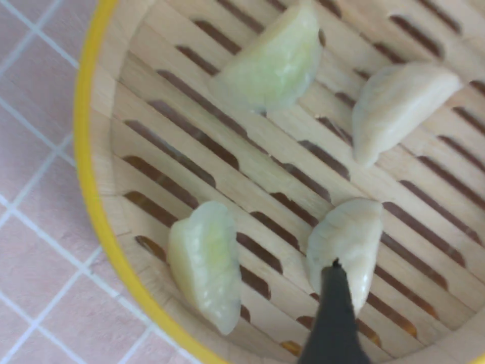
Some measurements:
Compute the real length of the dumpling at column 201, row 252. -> approximately 4.8 cm
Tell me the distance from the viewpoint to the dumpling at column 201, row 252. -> approximately 19.1 cm
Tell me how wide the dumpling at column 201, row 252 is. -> approximately 2.9 cm
